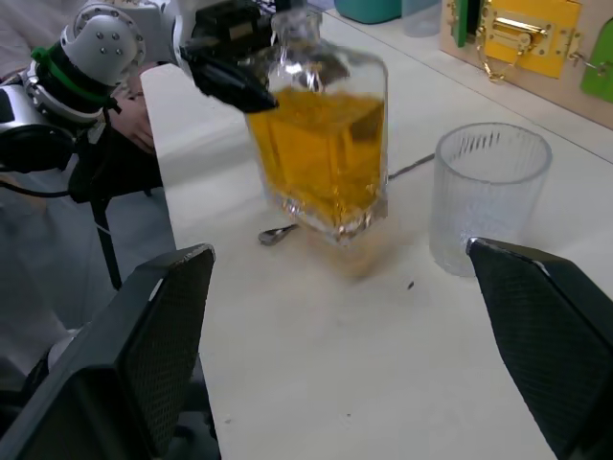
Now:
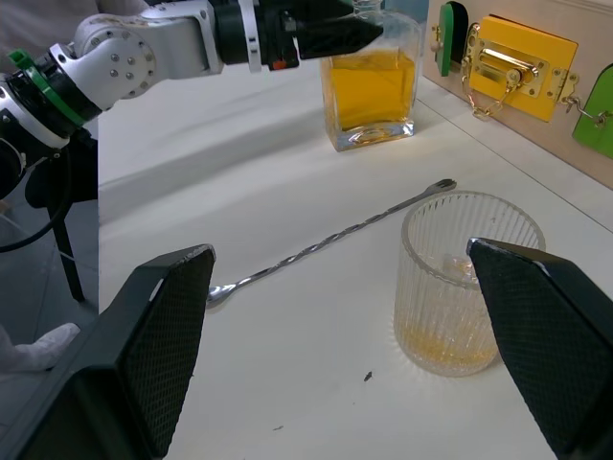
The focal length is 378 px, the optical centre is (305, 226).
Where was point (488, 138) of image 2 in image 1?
[503, 98]
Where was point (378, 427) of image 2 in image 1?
[423, 317]
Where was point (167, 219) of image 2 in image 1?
[224, 179]
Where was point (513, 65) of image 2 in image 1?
[524, 30]
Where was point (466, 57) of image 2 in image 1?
[480, 28]
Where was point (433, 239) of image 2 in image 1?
[461, 164]
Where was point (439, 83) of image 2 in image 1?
[455, 55]
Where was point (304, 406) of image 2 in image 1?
[360, 306]
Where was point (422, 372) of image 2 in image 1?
[456, 278]
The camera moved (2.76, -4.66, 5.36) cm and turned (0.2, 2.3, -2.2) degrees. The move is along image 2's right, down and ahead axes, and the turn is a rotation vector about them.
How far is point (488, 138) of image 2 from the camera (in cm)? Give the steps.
Match in image 1: (503, 98)
Lens distortion: small
Corrected for the turn = (503, 98) rotated by (-0.2, -2.3, 2.2) degrees = (488, 109)
Disparity in y = 109 - 138 = -29 px
Pixels from centre = 109 - 226 = -117 px
Depth = (focal length × move down - pixels from centre × move ahead) / disparity = (378 × (-4.66) - (-117) × 5.36) / (-29) = (-1761.48 - (-627.12)) / (-29) = -1134.36 / (-29) = 39.1 cm
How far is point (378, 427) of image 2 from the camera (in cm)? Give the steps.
Match in image 1: (423, 317)
Lens distortion: small
Corrected for the turn = (423, 317) rotated by (-0.2, -2.3, 2.2) degrees = (403, 321)
Disparity in y = 321 - 427 = -106 px
Pixels from centre = 321 - 226 = 95 px
Depth = (focal length × move down - pixels from centre × move ahead) / disparity = (378 × (-4.66) - 95 × 5.36) / (-106) = (-1761.48 - 509.2) / (-106) = -2270.68 / (-106) = 21.4 cm
